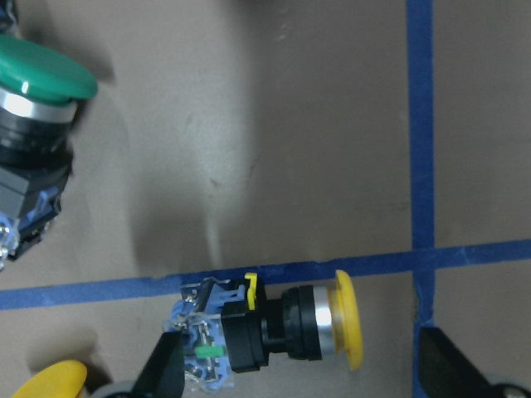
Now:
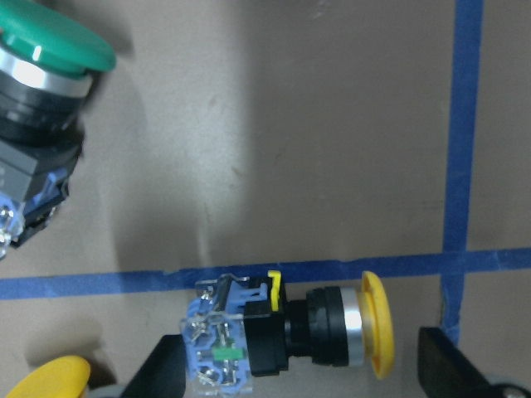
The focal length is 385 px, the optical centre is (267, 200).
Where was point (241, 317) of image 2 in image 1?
[218, 316]
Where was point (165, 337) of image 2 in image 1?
on the gripper
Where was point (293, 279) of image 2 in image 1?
[273, 281]
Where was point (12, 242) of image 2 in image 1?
[9, 256]
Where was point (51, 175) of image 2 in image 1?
[42, 193]
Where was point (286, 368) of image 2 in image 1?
[266, 364]
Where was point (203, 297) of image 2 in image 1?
[187, 299]
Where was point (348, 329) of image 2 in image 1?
[319, 325]
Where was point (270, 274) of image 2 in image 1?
[246, 276]
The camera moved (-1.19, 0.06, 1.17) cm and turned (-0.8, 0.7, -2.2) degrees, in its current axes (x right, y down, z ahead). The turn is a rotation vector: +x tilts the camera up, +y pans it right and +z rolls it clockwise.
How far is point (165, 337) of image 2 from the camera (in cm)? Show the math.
Match in image 1: it moves with the camera, so can't triangulate
Depth by eye ≈ 14.0 cm
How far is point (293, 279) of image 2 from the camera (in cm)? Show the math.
Match in image 1: (273, 281)
Lens distortion: small
Corrected for the turn = (273, 281) rotated by (0.8, -0.7, 2.2) degrees = (265, 275)
Shift in x = 265 − 293 = -28 px
Pixels from centre = 265 − 267 = -2 px
Depth = (focal length × move right − pixels from centre × move ahead) ÷ shift = (385 × (-1.19) − (-2) × 1.17) ÷ (-28) = (-458.15 − (-2.34)) ÷ (-28) = -455.81 ÷ (-28) = 16.3 cm
